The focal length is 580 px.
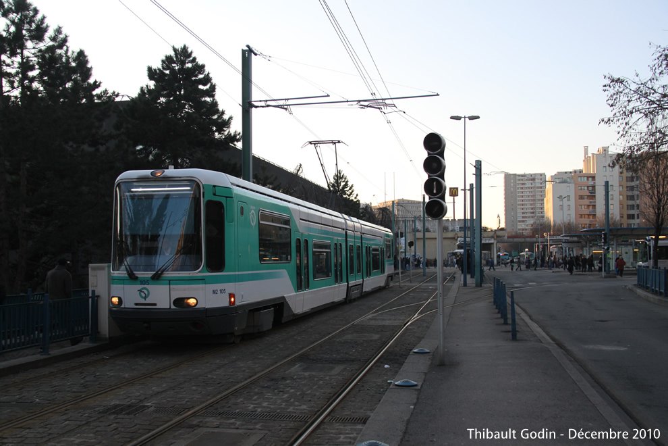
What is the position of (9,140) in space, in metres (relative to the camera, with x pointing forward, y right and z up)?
(20.81, -11.71, 2.98)

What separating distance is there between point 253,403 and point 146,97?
25.6m

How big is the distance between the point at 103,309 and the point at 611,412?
9.08 metres

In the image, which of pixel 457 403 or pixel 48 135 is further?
pixel 48 135

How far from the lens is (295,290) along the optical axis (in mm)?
14086

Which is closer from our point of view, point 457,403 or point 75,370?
point 457,403

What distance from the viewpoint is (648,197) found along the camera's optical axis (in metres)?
31.1

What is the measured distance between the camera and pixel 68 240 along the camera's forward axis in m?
23.1

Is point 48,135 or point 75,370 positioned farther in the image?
point 48,135

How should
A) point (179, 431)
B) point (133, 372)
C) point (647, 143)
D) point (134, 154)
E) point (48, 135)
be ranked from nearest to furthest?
point (179, 431) < point (133, 372) < point (647, 143) < point (48, 135) < point (134, 154)

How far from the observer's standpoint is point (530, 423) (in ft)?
18.7

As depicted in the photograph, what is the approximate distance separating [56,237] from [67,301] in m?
13.8

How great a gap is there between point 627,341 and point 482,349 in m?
3.26

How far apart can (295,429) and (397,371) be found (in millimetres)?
3268

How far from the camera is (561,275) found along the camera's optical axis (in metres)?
45.8

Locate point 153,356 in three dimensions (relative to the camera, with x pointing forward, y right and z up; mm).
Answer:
(10227, -3196, -2359)

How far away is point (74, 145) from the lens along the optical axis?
25.0 meters

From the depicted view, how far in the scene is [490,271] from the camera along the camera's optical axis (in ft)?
212

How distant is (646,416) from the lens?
6055mm

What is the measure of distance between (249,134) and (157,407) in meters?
11.3

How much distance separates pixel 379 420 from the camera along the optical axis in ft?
19.2

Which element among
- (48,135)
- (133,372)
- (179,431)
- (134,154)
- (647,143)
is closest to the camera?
(179,431)

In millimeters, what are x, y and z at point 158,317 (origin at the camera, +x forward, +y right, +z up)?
(9883, -2996, -1622)
